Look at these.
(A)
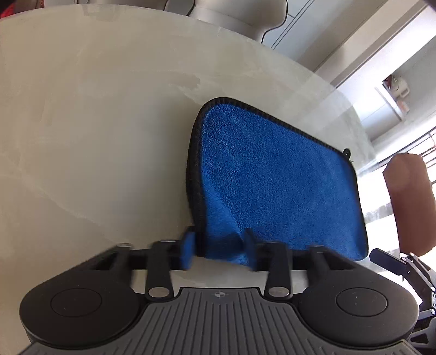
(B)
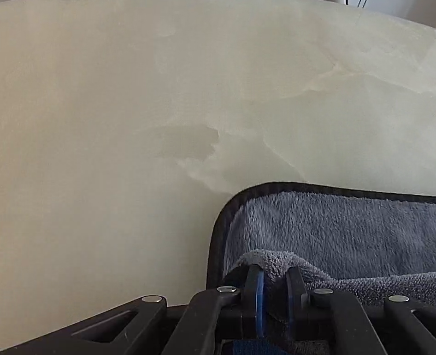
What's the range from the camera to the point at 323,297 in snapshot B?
0.097 metres

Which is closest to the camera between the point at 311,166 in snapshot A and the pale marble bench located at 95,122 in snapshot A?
the pale marble bench located at 95,122 in snapshot A

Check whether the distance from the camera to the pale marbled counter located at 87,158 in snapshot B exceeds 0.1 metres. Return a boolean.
true

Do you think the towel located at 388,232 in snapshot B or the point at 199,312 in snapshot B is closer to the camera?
the point at 199,312 in snapshot B

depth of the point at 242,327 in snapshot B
0.093 metres

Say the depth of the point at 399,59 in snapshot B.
0.338 metres

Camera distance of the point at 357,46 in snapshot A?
0.819 metres

